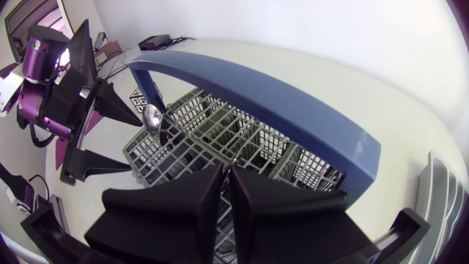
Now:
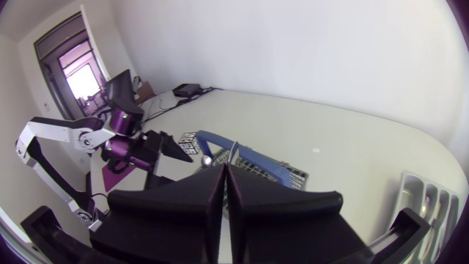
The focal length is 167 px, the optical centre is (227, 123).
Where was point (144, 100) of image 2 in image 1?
[110, 59]
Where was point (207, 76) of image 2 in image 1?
[178, 27]
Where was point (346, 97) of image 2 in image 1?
[351, 54]
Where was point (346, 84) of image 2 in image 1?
[351, 39]
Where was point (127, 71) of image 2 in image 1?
[86, 21]
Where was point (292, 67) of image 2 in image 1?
[284, 11]
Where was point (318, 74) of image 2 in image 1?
[318, 22]
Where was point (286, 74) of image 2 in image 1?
[277, 19]
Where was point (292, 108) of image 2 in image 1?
[283, 59]
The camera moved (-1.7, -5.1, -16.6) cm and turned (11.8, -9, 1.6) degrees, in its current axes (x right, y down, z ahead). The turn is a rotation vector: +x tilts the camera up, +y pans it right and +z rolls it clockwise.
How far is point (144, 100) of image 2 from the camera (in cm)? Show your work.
In image 1: (110, 59)
Lens distortion: too large to triangulate
Depth by eye ≈ 151.4 cm
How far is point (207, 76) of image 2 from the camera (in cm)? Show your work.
In image 1: (178, 27)
Lens distortion: too large to triangulate
Depth by eye ≈ 111.2 cm
